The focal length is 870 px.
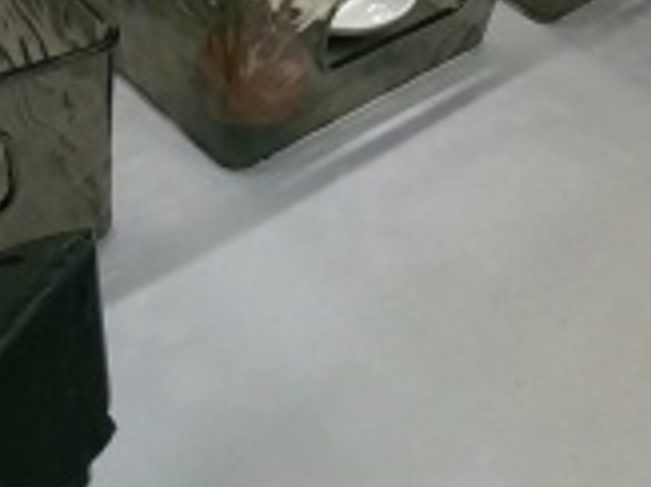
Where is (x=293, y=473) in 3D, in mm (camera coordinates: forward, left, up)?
(236, 8, -62)

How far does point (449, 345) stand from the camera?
27.1 centimetres

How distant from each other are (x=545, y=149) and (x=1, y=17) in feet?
0.673

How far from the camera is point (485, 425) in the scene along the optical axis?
10.02 inches

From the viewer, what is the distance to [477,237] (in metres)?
0.305

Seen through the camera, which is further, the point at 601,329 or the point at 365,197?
the point at 365,197

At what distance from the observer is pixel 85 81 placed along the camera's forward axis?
22.7cm

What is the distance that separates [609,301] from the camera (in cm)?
29.4

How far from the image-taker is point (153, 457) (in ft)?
0.764

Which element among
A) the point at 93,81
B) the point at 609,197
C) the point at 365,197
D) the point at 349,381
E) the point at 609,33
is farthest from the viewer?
the point at 609,33

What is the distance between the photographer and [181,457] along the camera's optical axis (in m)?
0.234

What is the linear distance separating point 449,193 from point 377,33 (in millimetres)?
66

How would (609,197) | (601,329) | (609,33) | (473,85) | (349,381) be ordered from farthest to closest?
1. (609,33)
2. (473,85)
3. (609,197)
4. (601,329)
5. (349,381)

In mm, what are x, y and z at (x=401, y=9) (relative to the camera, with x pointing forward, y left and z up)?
(345, -31, 94)

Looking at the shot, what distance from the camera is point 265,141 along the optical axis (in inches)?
12.07

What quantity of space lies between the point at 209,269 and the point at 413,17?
0.135 m

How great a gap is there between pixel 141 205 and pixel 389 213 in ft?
0.279

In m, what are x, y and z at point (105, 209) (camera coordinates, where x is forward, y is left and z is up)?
(0.269, 0.067, 0.011)

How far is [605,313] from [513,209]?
0.052 meters

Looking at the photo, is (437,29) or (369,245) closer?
(369,245)

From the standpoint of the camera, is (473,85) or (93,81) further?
(473,85)

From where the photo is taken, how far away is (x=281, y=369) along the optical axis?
257mm
